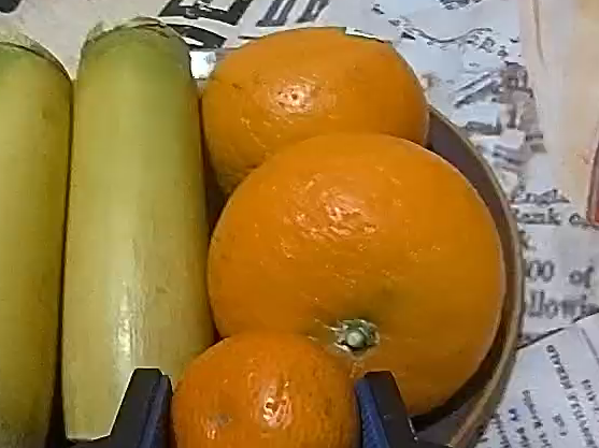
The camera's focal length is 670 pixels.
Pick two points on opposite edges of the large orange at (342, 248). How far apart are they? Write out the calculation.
True span ≈ 6.0 cm
Edges: (228, 201), (499, 313)
Apparent span = √((499 - 228)² + (313 - 201)²) = 293 px
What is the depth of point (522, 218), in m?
0.184
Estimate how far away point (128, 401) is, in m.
0.106
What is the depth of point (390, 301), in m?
0.122
